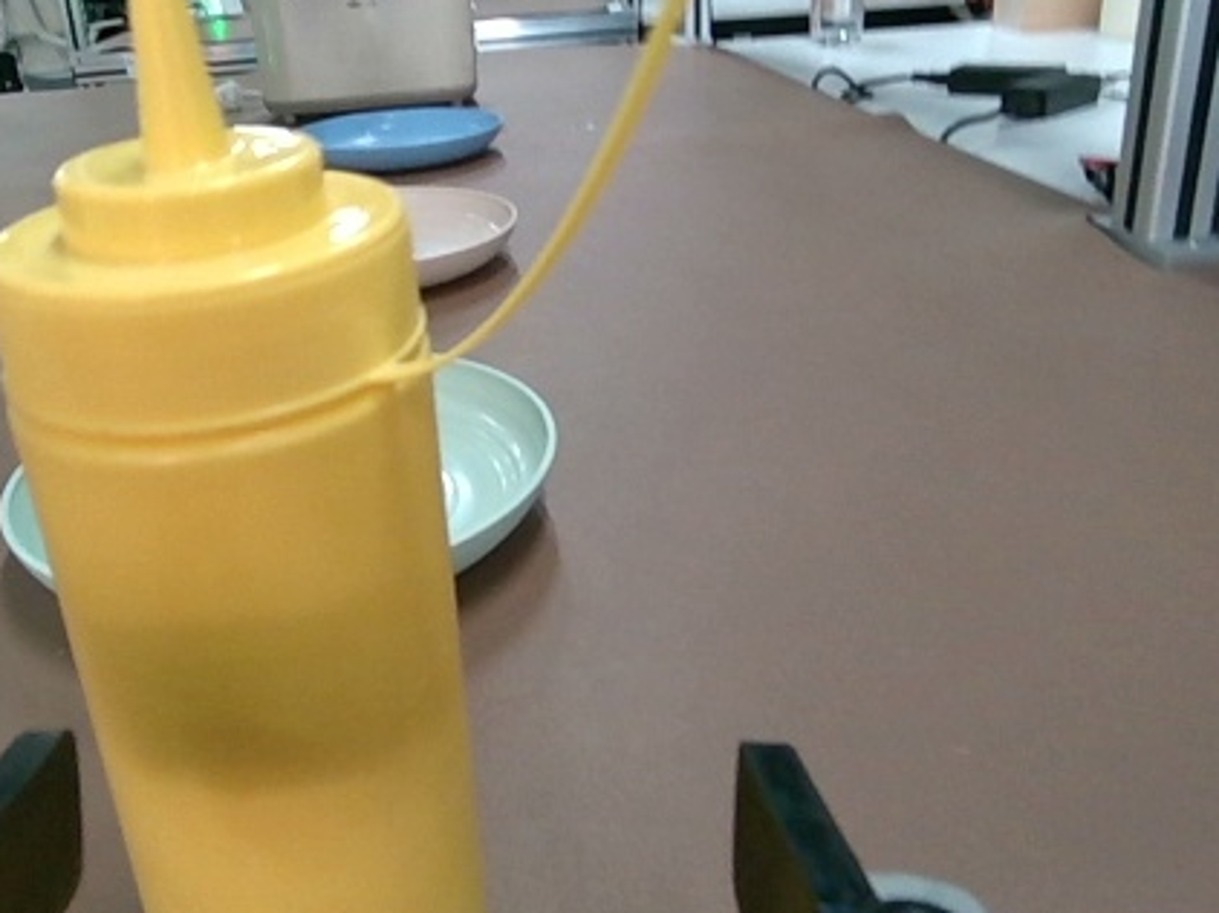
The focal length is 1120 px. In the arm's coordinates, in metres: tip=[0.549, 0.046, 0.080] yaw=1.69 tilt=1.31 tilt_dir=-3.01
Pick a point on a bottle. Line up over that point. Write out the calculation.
Bottle: at (206, 319)
Going straight down, the gripper lands: below the image
Offset right in the image ≈ -0.019 m
Offset up in the image ≈ 0.001 m
Image right, in the arm's axes = (cos(yaw), sin(yaw)) = (cos(1.69), sin(1.69)) = (-0.119, 0.993)
Image up, in the arm's axes = (-sin(yaw), cos(yaw)) = (-0.993, -0.119)
Move = offset right × image right + offset up × image up = -0.019 × (-0.119, 0.993) + 0.001 × (-0.993, -0.119) = (0.001, -0.019) m
New position = tip + move = (0.549, 0.046) + (0.001, -0.019) = (0.550, 0.027) m
Distance to move = √(0.001² + (-0.019)²) = 0.019 m
Lined up before the move (within 0.02 m)? 0.019 < 0.02, so yes
